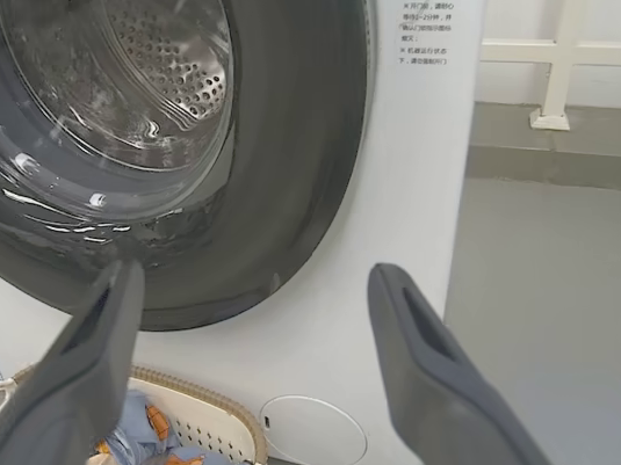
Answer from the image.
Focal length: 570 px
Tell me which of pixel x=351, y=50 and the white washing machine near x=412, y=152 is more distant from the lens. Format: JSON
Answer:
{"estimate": "white washing machine near x=412, y=152"}
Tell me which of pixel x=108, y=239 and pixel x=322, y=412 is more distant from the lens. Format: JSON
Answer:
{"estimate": "pixel x=322, y=412"}
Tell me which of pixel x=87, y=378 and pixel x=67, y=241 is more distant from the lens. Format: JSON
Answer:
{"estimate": "pixel x=67, y=241"}
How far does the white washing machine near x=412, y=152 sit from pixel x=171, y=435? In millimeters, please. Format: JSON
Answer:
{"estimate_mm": 364}
